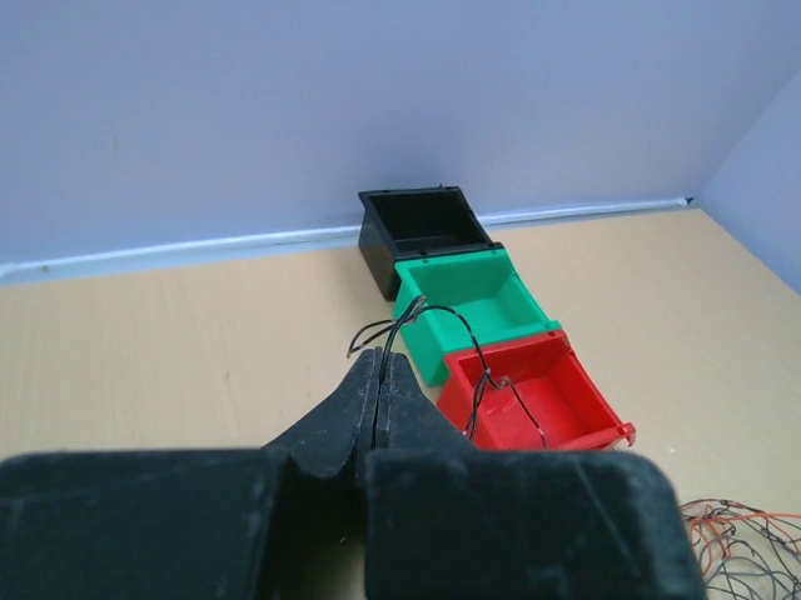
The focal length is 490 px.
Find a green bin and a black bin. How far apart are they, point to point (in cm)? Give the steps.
Green bin: at (479, 284), depth ~ 58.7 cm
Black bin: at (427, 221), depth ~ 63.7 cm
Offset in the image plane ~ 10.3 cm
Depth offset = 63.7 - 58.7 = 5.0 cm
Straight-line distance = sqrt(offset in the image plane**2 + depth offset**2) = sqrt(10.3**2 + 5.0**2) = 11.4 cm
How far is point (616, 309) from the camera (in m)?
0.666
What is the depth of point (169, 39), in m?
0.407
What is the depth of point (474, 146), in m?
0.629
